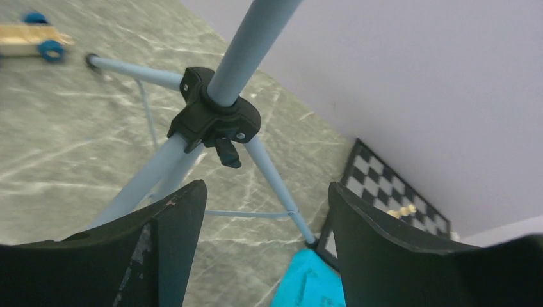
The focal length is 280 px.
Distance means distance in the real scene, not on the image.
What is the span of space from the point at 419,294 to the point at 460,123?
0.593 metres

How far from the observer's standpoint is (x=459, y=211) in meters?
0.666

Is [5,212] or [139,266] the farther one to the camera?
[5,212]

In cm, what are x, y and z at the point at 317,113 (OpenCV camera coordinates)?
(9.4, -8.9, 64.1)

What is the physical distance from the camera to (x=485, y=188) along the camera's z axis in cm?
60.6

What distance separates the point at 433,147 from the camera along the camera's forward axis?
1.941ft

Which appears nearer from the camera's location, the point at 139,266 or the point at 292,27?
the point at 139,266

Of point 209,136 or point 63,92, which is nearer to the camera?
point 209,136

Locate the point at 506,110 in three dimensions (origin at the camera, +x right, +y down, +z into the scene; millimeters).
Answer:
(416, -76, 498)

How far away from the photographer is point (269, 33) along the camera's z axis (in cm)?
13.2

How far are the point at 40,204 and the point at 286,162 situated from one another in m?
0.351

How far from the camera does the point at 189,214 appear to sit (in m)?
0.121

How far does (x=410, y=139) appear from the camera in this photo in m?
0.599

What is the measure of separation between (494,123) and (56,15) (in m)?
0.764

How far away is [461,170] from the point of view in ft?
1.969

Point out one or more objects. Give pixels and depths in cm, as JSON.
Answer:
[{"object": "tripod hub", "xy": [214, 121], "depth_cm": 16.5}]

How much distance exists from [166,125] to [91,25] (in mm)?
207

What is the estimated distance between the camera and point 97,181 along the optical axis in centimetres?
32.9
